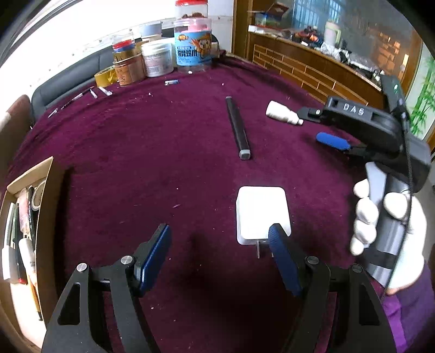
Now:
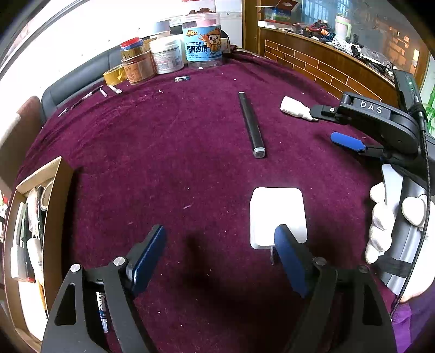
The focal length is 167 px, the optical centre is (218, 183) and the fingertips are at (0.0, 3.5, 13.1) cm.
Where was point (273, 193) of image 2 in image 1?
[258, 192]
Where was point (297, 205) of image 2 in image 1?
[281, 202]
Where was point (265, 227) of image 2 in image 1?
[252, 224]
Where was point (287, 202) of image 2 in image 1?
[272, 200]
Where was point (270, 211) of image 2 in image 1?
[257, 209]
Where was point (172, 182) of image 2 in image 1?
[163, 182]
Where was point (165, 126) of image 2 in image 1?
[155, 128]
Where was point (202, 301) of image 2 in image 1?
[194, 296]
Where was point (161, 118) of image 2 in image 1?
[151, 120]
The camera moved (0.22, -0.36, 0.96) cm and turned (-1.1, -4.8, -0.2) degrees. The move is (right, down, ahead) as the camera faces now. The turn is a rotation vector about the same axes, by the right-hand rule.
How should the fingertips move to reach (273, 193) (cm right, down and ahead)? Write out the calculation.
Same point in image 1: (258, 192)
Lens distortion: small
Corrected for the turn = (258, 192) rotated by (1.1, 4.8, 0.2) degrees = (273, 189)
Shift in y = 189 - 193 = -4 px, too small to triangulate
Estimated depth ≈ 13.9 cm
Right of the camera ≈ 4.8 cm
Down from the camera ≈ 0.9 cm
From the fingertips = (right, down, depth) - fingertips = (4.8, 0.9, 13.9) - (0.0, 3.5, 13.1) = (4.8, -2.6, 0.8) cm
Would closing now pinch that exact spot? no
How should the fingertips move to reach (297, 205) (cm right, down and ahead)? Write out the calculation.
Same point in image 1: (281, 202)
Lens distortion: small
Corrected for the turn = (281, 202) rotated by (1.1, 4.8, 0.2) degrees = (297, 200)
Shift in y = 200 - 205 = -5 px, too small to triangulate
Estimated depth ≈ 13.1 cm
Right of the camera ≈ 6.8 cm
Down from the camera ≈ 1.9 cm
From the fingertips = (right, down, depth) - fingertips = (6.8, 1.9, 13.1) - (0.0, 3.5, 13.1) = (6.8, -1.6, 0.0) cm
Would closing now pinch that exact spot? no
